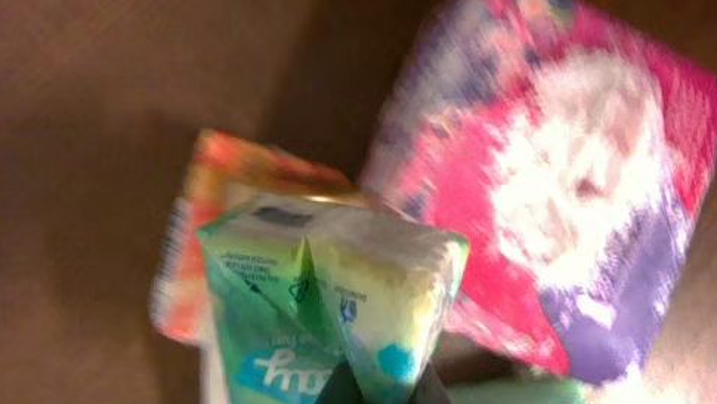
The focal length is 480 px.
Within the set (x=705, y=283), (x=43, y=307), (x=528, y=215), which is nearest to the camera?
(x=528, y=215)

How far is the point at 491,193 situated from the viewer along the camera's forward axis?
155 mm

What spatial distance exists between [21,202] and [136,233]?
0.043 metres

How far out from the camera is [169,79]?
200 mm

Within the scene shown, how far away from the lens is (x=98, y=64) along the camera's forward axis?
196 millimetres

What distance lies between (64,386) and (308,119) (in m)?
0.142

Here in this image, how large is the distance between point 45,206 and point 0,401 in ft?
0.245

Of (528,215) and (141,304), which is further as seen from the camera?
(141,304)

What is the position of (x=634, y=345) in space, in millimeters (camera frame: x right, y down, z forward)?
(102, 53, 171)

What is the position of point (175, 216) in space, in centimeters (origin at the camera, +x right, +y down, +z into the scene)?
(-7.4, 0.6, 19.6)

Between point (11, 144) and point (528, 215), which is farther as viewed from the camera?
point (11, 144)

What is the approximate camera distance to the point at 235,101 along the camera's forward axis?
203 mm

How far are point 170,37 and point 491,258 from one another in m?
0.155

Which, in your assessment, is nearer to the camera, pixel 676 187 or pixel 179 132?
pixel 676 187

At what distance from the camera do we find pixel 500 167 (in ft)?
0.514

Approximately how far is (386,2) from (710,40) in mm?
176

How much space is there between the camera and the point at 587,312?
0.540 feet

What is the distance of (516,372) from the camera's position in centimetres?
21.1

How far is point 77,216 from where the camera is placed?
19.1 cm

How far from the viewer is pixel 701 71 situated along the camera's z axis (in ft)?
0.598

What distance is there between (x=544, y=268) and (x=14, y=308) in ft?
0.641

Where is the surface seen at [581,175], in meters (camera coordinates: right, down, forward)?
(0.076, -0.009, 0.160)

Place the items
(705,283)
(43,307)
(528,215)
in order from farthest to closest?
(705,283)
(43,307)
(528,215)
